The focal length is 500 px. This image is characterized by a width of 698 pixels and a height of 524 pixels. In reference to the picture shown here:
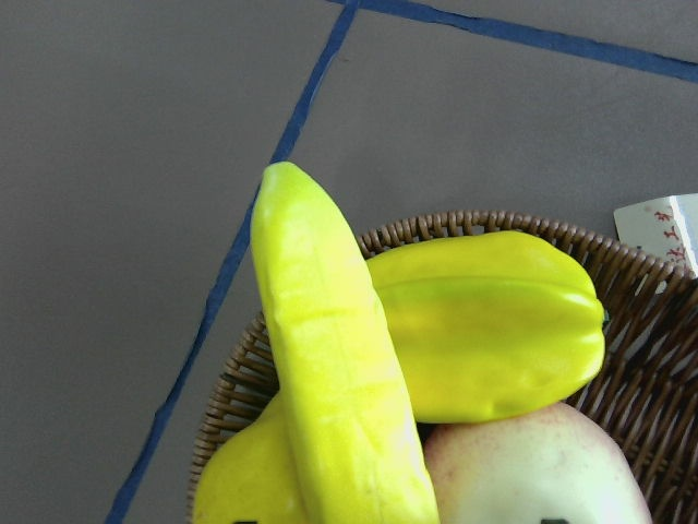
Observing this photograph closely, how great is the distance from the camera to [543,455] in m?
0.158

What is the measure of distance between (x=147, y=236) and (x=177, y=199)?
0.092 feet

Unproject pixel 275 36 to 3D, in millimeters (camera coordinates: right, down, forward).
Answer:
(-45, -134, 302)

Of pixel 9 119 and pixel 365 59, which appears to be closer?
pixel 365 59

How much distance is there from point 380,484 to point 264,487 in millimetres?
45

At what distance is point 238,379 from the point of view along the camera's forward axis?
222mm

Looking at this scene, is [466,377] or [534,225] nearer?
[466,377]

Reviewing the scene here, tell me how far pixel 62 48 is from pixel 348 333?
0.328 m

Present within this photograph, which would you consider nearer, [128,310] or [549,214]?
[549,214]

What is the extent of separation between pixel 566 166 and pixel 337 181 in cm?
11.5

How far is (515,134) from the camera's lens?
25.4 centimetres

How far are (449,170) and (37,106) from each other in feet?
0.927

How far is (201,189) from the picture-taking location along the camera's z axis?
0.295 m

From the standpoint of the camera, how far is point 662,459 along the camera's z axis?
205mm

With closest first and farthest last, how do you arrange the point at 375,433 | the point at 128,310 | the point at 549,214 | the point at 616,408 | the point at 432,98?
the point at 375,433, the point at 616,408, the point at 549,214, the point at 432,98, the point at 128,310

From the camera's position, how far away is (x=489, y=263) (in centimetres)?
17.7

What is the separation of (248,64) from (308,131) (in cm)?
6.2

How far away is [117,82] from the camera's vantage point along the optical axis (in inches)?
12.90

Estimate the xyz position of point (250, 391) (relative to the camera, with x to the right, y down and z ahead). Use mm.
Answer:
(-44, 58, 223)

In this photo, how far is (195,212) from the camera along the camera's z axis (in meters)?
0.293

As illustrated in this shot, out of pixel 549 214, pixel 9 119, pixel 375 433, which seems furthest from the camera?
pixel 9 119

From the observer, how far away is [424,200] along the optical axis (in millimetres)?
259

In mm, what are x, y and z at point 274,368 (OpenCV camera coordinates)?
(-34, 49, 227)
